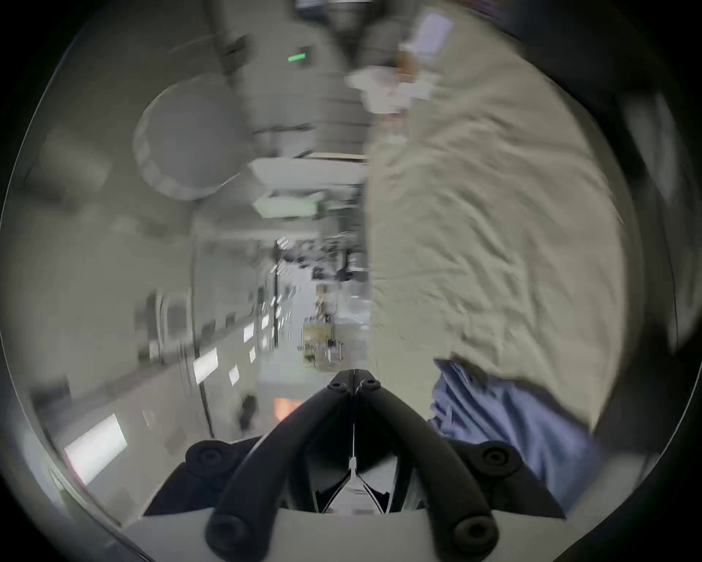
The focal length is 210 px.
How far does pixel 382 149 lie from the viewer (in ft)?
2.855

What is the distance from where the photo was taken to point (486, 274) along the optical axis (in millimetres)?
341

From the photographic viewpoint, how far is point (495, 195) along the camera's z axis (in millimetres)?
297

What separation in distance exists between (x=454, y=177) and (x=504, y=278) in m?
0.267

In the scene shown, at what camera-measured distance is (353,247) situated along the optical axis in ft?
14.325

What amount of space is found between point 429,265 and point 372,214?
691 mm

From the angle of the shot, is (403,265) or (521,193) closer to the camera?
(521,193)

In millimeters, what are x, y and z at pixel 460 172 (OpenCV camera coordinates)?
(247, -247, 388)

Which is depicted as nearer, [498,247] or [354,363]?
[498,247]

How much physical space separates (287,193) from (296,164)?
1.413m

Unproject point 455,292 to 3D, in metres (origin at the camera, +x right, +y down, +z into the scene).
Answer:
(0.240, 0.025, 0.440)

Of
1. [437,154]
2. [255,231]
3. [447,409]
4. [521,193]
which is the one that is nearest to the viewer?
[521,193]

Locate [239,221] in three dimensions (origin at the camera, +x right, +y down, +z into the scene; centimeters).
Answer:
(-349.7, -187.3, 571.2)

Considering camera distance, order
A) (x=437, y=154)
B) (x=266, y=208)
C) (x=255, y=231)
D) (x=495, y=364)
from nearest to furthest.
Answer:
1. (x=495, y=364)
2. (x=437, y=154)
3. (x=266, y=208)
4. (x=255, y=231)

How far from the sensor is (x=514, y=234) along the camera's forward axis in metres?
0.266

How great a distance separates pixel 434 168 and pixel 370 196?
706mm

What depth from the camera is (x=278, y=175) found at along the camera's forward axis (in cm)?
303.6

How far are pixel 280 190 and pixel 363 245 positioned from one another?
203.1 cm

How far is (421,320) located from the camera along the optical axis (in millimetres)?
599

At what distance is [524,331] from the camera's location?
24.3 centimetres

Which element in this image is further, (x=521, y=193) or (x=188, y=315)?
(x=188, y=315)

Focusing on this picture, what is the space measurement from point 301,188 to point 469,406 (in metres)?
4.122

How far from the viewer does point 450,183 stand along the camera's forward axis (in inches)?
17.01
